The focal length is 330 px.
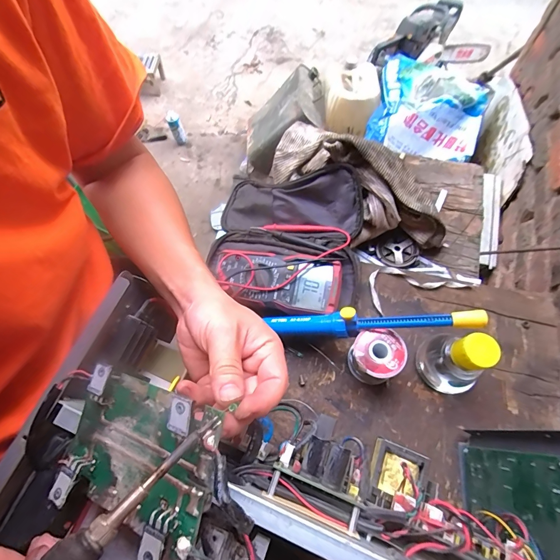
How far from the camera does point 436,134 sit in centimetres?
122.4

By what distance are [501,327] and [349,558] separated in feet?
1.311

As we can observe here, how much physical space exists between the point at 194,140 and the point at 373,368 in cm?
178.8

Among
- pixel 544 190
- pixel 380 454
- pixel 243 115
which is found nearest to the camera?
pixel 380 454

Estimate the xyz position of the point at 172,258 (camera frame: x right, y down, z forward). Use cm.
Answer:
(-10.6, -2.1, 32.5)

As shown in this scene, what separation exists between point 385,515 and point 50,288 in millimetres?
312

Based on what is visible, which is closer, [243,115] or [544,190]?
[544,190]

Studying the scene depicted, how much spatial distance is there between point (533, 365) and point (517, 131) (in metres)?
0.855

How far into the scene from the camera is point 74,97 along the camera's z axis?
0.883ft

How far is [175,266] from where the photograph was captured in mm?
320

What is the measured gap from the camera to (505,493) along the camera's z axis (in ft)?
1.048

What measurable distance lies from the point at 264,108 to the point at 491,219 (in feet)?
3.804

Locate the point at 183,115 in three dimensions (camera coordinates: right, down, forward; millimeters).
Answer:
(-632, -1078, 2155)

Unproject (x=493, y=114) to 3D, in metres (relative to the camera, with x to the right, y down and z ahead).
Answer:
(0.758, -0.587, 1.170)

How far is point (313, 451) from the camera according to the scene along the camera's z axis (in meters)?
0.257

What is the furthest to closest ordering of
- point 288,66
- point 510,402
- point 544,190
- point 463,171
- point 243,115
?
point 288,66
point 243,115
point 544,190
point 463,171
point 510,402

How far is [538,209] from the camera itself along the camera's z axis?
2.703ft

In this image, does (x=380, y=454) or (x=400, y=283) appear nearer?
(x=380, y=454)

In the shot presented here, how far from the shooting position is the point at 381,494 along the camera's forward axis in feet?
0.892

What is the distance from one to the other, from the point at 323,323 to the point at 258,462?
0.203 metres

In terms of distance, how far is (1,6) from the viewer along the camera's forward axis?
7.61 inches

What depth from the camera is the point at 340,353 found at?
475mm
